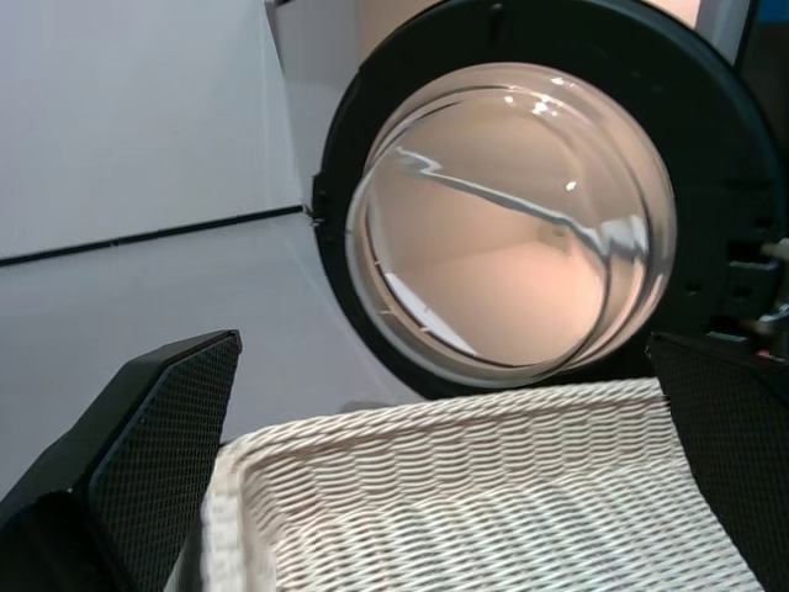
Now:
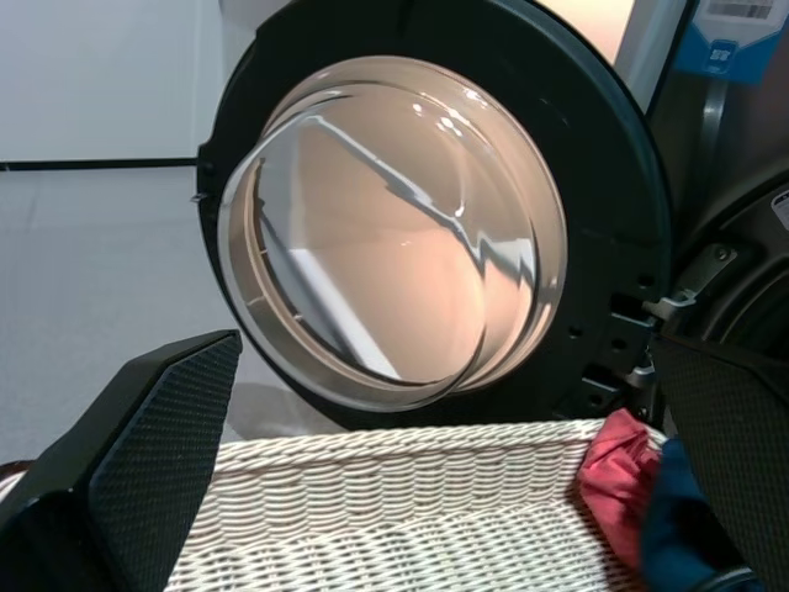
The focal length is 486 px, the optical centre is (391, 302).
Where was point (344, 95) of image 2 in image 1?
[445, 105]
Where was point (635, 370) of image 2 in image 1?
[762, 318]
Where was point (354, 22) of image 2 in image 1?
[447, 42]
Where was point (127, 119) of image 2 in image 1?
[214, 183]
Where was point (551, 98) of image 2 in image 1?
[641, 69]
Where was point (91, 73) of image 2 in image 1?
[182, 148]
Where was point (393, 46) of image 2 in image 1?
[485, 54]
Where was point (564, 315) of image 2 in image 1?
[678, 276]
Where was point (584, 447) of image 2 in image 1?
hidden
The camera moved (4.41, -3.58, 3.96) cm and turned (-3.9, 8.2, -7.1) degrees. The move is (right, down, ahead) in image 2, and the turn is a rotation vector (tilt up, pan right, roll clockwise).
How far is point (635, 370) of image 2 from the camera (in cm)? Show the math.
Same point in image 1: (762, 318)
Lens distortion: small
With the camera's turn undone = (762, 318) rotated by (3.9, -8.2, 7.1) degrees = (659, 322)
Parallax in y = 322 − 370 = -48 px
Pixels from centre = 322 − 302 = 20 px
Depth = (focal length × move down − pixels from centre × move ahead) ÷ parallax = (486 × (-3.58) − 20 × 3.96) ÷ (-48) = (-1739.88 − 79.2) ÷ (-48) = -1819.08 ÷ (-48) = 37.9 cm
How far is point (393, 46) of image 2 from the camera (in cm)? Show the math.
Same point in image 1: (485, 54)
Lens distortion: small
With the camera's turn undone = (485, 54) rotated by (3.9, -8.2, 7.1) degrees = (449, 27)
Parallax in x = 449 − 393 = 56 px
Pixels from centre = 449 − 391 = 58 px
Depth = (focal length × move right − pixels from centre × move ahead) ÷ parallax = (486 × 4.41 − 58 × 3.96) ÷ 56 = (2143.26 − 229.68) ÷ 56 = 1913.58 ÷ 56 = 34.2 cm
